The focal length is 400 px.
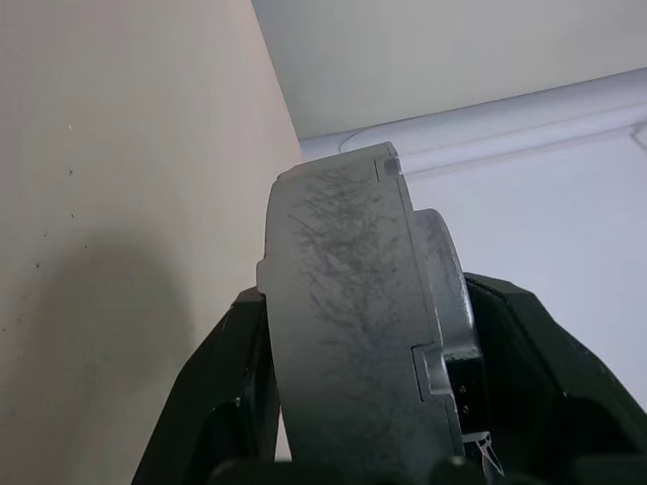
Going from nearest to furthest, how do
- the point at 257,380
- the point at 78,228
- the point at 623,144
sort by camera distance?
the point at 257,380, the point at 78,228, the point at 623,144

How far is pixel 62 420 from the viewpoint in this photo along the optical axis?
10.2 centimetres

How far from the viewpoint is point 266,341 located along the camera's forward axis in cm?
7.4

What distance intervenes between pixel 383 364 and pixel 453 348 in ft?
0.046

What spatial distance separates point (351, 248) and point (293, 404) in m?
0.029

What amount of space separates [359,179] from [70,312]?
91mm

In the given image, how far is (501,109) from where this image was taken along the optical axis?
917 millimetres

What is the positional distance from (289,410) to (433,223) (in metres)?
0.047

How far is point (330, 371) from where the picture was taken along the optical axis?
0.066m

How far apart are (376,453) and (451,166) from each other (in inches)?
37.97

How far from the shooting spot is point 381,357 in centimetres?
6.5

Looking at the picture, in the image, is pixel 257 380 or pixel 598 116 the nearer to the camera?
pixel 257 380

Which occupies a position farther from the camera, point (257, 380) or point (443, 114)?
point (443, 114)

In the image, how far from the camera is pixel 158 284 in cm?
16.2

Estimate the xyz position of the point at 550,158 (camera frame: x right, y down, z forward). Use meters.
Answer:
(0.505, -0.197, 0.883)

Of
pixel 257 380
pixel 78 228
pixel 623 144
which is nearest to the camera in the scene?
pixel 257 380

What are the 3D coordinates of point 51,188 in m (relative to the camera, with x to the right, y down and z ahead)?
(-0.079, -0.017, 0.114)

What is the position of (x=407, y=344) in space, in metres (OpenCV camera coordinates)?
(0.014, 0.016, 0.065)

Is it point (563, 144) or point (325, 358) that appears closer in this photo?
point (325, 358)

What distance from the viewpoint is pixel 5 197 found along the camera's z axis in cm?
9.9

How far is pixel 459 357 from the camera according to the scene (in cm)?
6.9

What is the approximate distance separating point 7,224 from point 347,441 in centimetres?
9.6

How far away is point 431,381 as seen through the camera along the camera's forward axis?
63 millimetres
